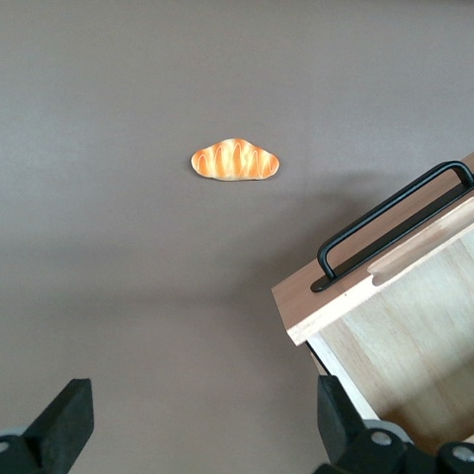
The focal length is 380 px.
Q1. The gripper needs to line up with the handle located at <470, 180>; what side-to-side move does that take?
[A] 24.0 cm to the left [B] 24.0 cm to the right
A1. B

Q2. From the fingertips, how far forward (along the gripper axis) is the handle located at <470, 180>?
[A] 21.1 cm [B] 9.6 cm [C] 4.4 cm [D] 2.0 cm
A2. A

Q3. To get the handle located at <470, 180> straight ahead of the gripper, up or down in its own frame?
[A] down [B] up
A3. B

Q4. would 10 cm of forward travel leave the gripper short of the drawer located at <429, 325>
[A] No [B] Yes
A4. B

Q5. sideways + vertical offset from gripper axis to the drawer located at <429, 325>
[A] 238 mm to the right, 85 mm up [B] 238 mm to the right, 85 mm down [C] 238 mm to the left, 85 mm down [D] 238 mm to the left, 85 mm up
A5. B

